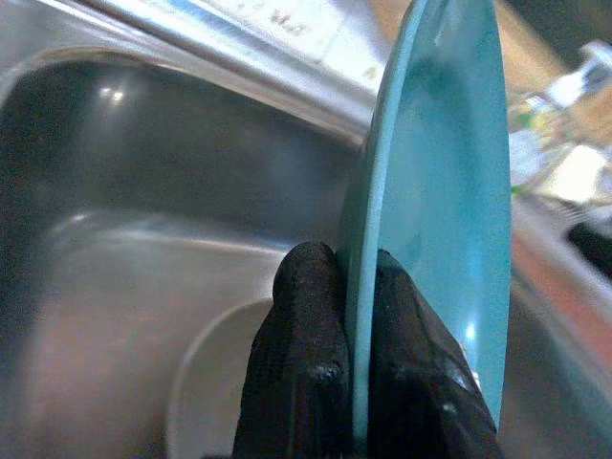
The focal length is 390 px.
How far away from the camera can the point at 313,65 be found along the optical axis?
374 mm

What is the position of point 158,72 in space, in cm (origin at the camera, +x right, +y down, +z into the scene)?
(-9.6, -10.1, 24.3)

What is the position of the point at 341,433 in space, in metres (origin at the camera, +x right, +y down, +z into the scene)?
(0.005, 0.032, 0.061)

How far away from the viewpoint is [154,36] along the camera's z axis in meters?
0.271

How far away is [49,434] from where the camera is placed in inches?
8.07

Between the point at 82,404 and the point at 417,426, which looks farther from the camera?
the point at 82,404

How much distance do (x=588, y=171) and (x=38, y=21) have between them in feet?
1.880

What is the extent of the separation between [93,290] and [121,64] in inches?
6.00

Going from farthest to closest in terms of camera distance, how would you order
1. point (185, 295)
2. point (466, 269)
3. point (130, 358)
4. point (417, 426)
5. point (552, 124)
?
point (552, 124) → point (185, 295) → point (130, 358) → point (466, 269) → point (417, 426)

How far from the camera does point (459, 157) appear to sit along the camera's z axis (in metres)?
0.195

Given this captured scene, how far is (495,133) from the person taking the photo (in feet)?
0.674

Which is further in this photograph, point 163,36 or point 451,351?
point 163,36

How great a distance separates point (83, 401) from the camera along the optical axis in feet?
0.735

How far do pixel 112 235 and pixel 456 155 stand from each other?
0.247m

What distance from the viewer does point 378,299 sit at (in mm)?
69

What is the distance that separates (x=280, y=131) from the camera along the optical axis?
1.029ft

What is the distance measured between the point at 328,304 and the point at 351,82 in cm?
38.0

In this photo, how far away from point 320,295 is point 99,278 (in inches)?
10.17

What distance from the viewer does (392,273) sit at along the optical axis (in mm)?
74

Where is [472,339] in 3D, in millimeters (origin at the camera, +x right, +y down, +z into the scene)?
(90, 60, 211)

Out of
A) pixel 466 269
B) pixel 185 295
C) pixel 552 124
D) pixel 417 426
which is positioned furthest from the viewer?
pixel 552 124

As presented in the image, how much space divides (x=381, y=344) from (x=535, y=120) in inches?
15.60

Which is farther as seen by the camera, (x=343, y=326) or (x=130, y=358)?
(x=130, y=358)
